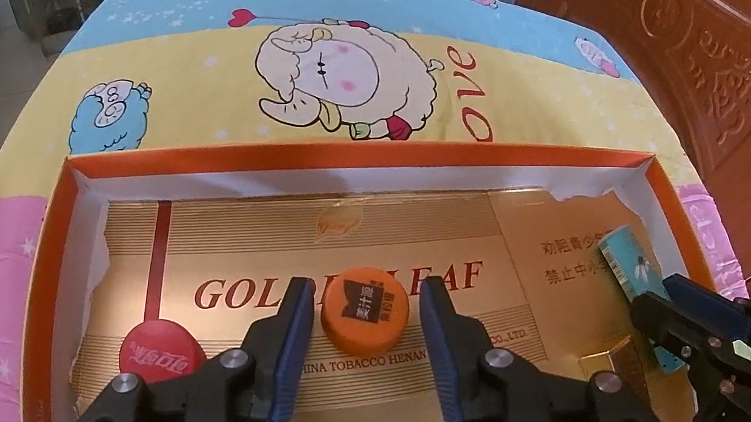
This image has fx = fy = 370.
Direction check: does moving the orange bottle cap near (x=364, y=305) to the red cap near (x=155, y=349) mean going left or right in the image?
A. left
B. right
=> A. left
Looking at the gripper camera image, is the orange bottle cap near (x=364, y=305) wider than 14mm?
A. Yes
B. No
=> A. Yes
